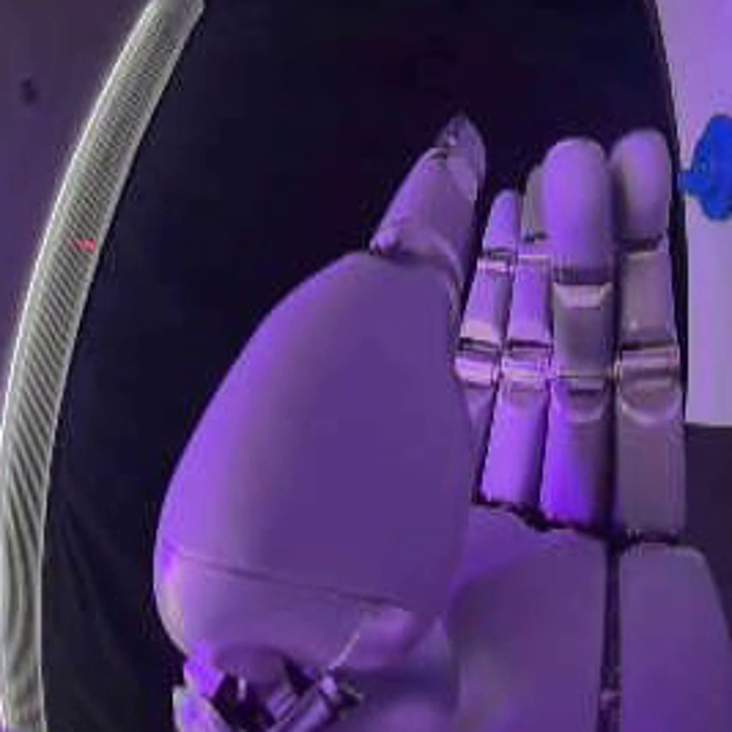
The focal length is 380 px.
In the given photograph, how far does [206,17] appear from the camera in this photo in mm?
1266

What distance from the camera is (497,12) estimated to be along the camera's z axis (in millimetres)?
678

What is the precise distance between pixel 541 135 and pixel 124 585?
1.543 metres

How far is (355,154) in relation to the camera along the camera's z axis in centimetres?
80.6

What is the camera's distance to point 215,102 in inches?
43.37

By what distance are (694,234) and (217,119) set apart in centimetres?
128.8

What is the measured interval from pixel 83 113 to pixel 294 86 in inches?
44.43

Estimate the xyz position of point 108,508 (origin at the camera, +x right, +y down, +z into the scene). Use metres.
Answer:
(-0.884, 0.422, 1.110)

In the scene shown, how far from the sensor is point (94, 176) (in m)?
1.297

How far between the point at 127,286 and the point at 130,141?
606mm

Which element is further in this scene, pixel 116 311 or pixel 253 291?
pixel 116 311

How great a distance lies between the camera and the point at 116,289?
1.222 m

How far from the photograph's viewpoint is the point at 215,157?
41.27 inches

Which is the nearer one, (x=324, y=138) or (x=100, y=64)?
(x=324, y=138)

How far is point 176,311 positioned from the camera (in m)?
1.031

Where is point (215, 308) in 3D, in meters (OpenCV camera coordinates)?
(-0.405, -0.113, 0.955)

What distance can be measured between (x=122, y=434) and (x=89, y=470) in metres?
0.280

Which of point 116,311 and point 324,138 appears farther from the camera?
point 116,311

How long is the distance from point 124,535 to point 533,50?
5.203 feet

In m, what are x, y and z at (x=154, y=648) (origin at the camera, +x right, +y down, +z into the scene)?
(-0.648, 0.711, 0.956)

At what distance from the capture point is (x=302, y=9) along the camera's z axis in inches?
38.30
